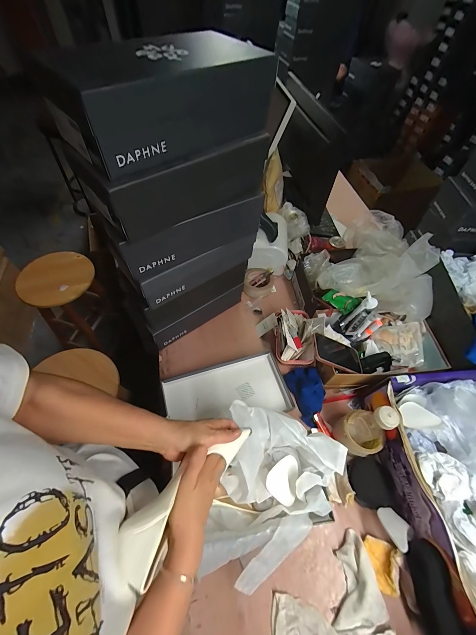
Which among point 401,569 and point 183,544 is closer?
point 183,544

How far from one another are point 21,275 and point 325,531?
50.10 inches

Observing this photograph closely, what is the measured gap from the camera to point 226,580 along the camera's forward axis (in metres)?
0.48

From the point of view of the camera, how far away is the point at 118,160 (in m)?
0.33

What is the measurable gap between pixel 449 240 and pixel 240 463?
2.905ft

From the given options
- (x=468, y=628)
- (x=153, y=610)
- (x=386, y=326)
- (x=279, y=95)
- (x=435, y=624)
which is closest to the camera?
(x=153, y=610)

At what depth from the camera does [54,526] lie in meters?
0.21

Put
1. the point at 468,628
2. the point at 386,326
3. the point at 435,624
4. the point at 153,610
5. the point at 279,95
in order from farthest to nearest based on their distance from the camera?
1. the point at 386,326
2. the point at 279,95
3. the point at 435,624
4. the point at 468,628
5. the point at 153,610

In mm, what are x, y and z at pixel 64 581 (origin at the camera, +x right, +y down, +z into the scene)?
(-133, 202, 197)

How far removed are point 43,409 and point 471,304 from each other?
87.3 centimetres

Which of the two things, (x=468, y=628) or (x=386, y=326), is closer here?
(x=468, y=628)

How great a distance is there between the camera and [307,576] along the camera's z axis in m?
0.49

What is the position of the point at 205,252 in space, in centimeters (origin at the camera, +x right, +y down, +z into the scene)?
(-7.0, -13.9, 54.9)

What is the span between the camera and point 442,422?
0.52 meters

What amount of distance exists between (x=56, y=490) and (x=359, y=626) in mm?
587

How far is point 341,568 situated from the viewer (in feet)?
1.63

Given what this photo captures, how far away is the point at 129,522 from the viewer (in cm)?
31.0

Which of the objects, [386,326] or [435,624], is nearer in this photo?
[435,624]

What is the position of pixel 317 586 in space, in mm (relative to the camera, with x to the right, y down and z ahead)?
(149, 505, 482)

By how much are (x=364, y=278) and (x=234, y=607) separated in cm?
76.4

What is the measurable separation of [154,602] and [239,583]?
8.61 inches

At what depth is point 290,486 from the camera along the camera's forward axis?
1.666ft

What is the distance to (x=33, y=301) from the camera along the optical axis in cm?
96.1
